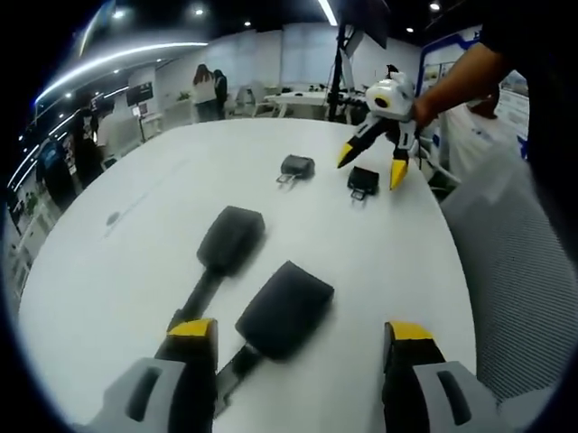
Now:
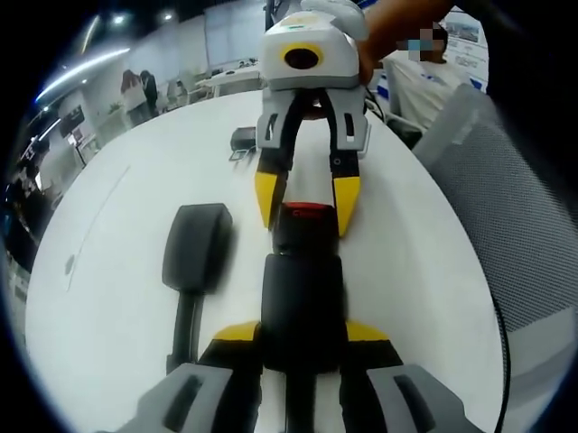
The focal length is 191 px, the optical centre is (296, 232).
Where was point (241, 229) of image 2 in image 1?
[270, 237]
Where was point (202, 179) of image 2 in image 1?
[250, 189]
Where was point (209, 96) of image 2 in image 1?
[275, 113]
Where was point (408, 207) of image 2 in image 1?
[416, 254]
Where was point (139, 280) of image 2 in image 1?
[176, 251]
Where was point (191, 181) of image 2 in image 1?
[241, 189]
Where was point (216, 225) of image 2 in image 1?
[250, 227]
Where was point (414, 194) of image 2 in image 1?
[427, 243]
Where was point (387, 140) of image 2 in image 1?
[420, 190]
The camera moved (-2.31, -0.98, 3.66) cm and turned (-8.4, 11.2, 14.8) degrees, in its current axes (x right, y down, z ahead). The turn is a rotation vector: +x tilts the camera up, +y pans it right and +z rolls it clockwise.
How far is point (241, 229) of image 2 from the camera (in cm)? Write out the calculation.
In image 1: (270, 237)
Lens distortion: small
With the camera's turn undone = (270, 237) rotated by (8.4, -11.2, -14.8) degrees = (229, 221)
Shift in x = 229 - 241 = -12 px
Pixels from centre = 229 - 296 = -67 px
Depth = (focal length · move right - pixels from centre · move ahead) / shift = (191 · (-2.31) - (-67) · 3.66) / (-12) = (-441.21 - (-245.22)) / (-12) = -195.99 / (-12) = 16.3 cm
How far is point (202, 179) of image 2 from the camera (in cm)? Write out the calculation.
In image 1: (250, 189)
Lens distortion: too large to triangulate
Depth by eye ≈ 22.1 cm
